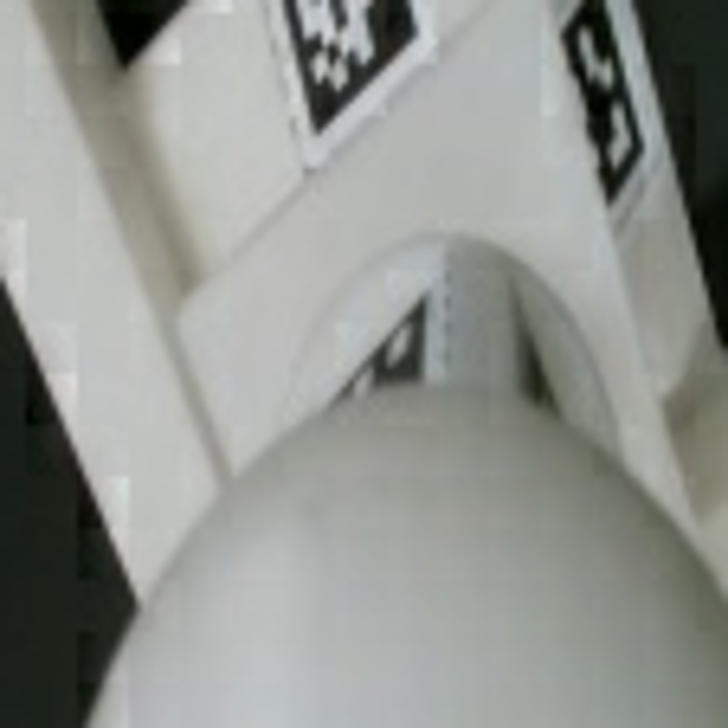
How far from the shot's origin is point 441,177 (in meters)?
0.133

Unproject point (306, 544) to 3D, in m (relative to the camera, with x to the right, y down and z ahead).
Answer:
(-0.004, 0.006, 0.064)

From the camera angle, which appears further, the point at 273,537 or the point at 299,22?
the point at 299,22

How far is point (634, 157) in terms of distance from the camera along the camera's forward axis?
0.183m

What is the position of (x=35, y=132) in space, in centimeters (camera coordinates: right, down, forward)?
(-5.2, -2.1, 16.2)

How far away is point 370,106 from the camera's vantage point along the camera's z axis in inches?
6.64

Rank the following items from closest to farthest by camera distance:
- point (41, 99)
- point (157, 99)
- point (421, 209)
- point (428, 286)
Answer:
point (428, 286) → point (421, 209) → point (41, 99) → point (157, 99)

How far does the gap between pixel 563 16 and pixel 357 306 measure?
71 millimetres

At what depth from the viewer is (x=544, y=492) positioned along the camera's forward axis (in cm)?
6.5

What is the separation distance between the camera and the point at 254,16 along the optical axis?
0.583 feet

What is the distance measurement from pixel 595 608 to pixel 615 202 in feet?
0.412

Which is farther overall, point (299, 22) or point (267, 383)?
point (299, 22)

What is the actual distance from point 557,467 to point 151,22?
14.2cm

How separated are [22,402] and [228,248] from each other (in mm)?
54

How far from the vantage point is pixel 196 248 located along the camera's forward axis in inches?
7.25

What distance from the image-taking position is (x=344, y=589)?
62mm

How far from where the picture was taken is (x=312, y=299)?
0.136 meters

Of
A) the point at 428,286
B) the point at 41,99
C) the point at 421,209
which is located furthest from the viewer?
the point at 41,99

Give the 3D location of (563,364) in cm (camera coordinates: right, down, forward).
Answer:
(2.2, 0.0, 11.5)

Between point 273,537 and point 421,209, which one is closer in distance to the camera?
point 273,537

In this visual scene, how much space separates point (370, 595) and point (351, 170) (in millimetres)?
75

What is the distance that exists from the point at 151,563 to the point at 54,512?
0.044 m

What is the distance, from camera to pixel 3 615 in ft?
0.713
